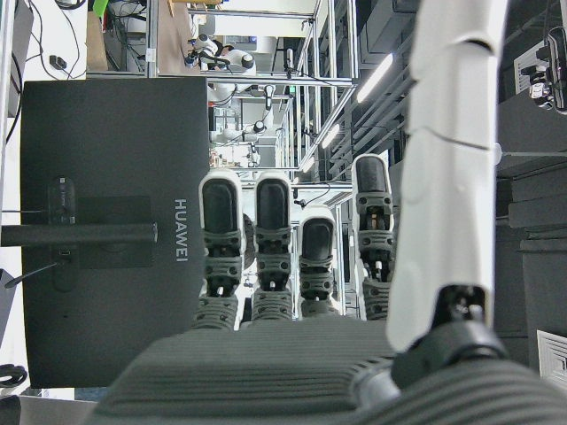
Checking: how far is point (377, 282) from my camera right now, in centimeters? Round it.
It's roughly 19 cm from the lens.
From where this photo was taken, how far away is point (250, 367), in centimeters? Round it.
Estimated at 11 cm.
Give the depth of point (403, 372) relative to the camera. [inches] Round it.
That's 4 in.
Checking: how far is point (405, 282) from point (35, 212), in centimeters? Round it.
Roughly 73 cm in a straight line.
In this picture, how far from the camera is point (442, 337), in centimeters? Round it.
9 cm.
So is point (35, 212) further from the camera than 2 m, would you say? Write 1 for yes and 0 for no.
0
